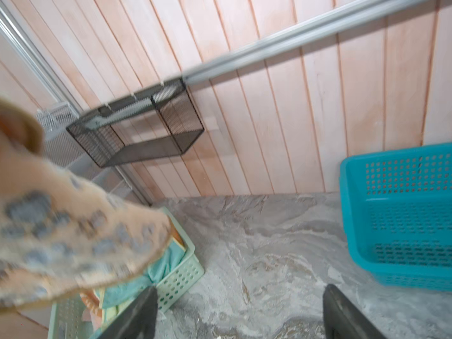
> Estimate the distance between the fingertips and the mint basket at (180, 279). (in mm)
Distance from the claw tips to the mint basket at (180, 279) is estimated at 445mm.
